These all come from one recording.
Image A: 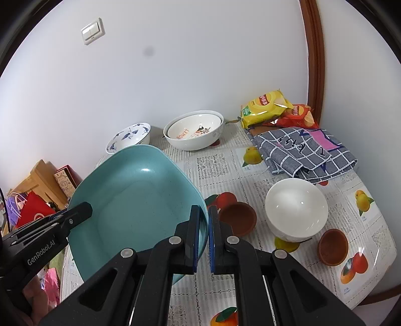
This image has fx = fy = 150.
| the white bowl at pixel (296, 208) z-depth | 26.8 centimetres |
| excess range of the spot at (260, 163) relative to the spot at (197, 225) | 29.7 centimetres |
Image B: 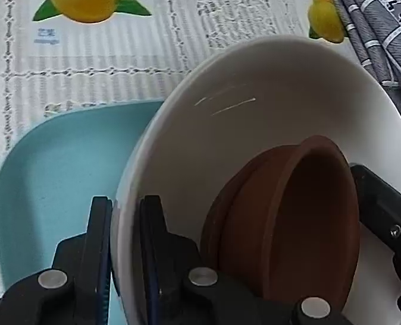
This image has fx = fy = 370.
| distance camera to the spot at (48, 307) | 6.9 centimetres |
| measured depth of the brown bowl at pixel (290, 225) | 13.8 centimetres |
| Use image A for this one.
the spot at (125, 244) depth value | 12.5 centimetres |
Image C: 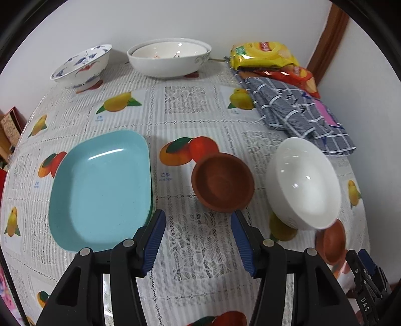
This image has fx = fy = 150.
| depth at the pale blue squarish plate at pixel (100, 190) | 16.4 centimetres |
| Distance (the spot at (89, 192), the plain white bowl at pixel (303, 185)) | 30.4 centimetres |
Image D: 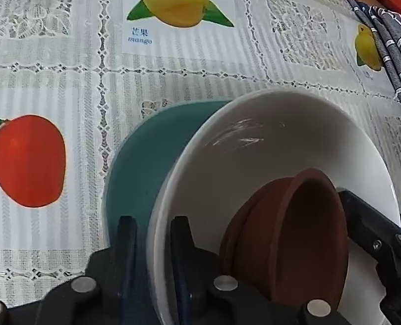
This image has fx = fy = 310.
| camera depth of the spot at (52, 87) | 16.1 centimetres |
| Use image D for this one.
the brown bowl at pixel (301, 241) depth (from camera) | 13.4 centimetres |
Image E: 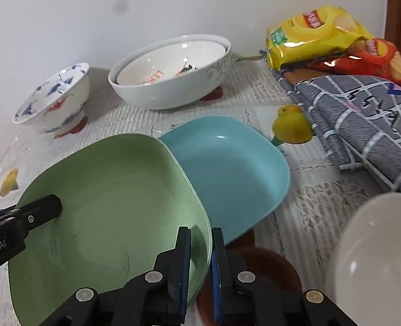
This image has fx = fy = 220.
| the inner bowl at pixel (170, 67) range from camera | 38.8 centimetres |
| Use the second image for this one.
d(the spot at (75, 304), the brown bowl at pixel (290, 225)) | 9.0 centimetres |
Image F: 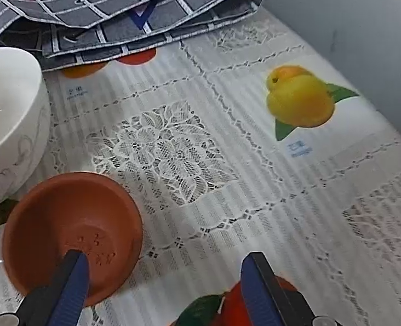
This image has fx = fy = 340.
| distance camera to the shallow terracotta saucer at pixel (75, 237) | 17.1 centimetres |
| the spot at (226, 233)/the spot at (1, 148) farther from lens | the spot at (226, 233) |
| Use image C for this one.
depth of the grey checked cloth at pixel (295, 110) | 20.1 centimetres |
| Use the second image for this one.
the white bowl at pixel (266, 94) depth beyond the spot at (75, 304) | 6.2 centimetres |
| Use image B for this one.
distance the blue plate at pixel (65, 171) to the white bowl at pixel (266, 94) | 11.1 centimetres |
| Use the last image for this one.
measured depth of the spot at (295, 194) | 19.4 centimetres |
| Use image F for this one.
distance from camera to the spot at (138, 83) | 25.3 centimetres |
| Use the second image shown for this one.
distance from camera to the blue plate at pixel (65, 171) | 18.3 centimetres |
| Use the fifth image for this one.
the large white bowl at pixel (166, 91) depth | 26.8 centimetres |
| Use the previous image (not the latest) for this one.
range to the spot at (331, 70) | 31.1 centimetres |
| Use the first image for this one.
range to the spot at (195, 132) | 53.6 centimetres |
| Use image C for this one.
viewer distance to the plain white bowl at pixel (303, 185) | 20.0 centimetres |
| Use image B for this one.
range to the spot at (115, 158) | 19.7 centimetres |
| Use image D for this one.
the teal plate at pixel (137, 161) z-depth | 12.4 centimetres |
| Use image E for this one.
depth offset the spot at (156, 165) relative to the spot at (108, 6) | -16.0 centimetres |
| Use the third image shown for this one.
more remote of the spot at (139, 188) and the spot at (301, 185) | the spot at (301, 185) |
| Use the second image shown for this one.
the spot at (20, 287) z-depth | 7.0 centimetres |
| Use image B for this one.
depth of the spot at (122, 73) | 23.3 centimetres |
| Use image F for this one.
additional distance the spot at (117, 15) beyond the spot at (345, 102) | 4.1 centimetres |
